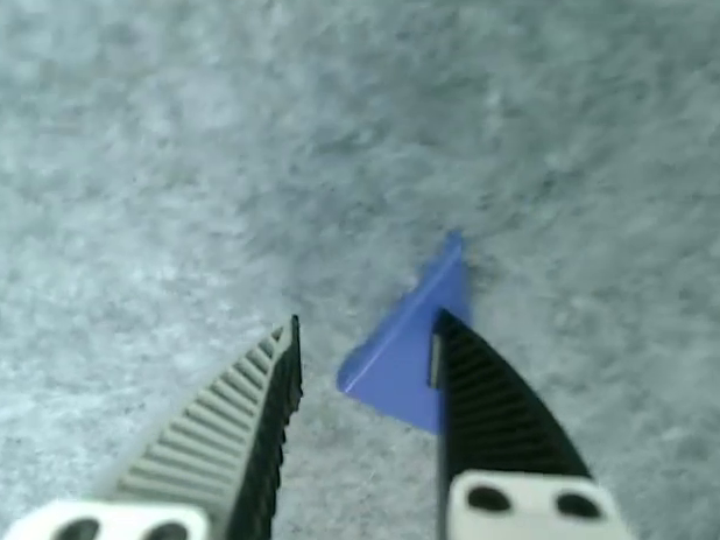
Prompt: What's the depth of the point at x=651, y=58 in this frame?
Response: It's 10.2 cm away.

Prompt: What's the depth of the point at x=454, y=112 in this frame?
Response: It's 10.4 cm away.

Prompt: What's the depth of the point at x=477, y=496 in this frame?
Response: It's 7.7 cm away.

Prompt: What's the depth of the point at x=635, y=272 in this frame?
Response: It's 12.9 cm away.

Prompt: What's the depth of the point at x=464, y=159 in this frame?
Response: It's 11.0 cm away.

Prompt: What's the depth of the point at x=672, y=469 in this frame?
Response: It's 17.5 cm away.

